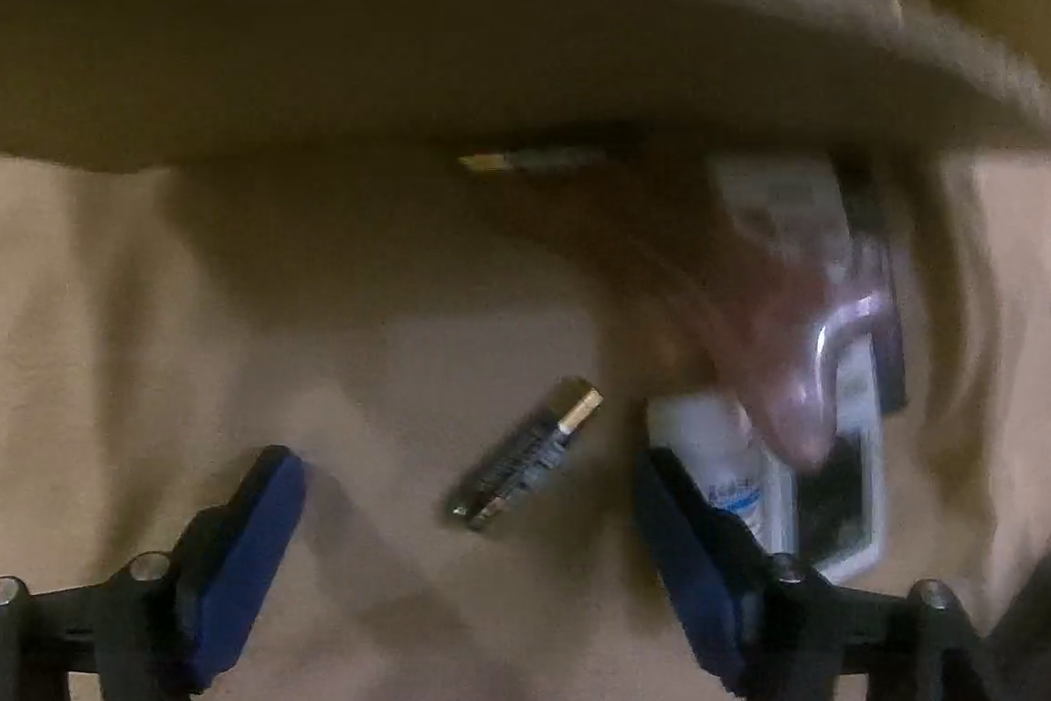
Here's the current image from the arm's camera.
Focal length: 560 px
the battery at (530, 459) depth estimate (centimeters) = 12.2
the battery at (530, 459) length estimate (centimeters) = 4.5
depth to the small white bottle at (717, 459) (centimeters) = 11.2
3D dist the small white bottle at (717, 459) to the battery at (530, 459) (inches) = 1.7
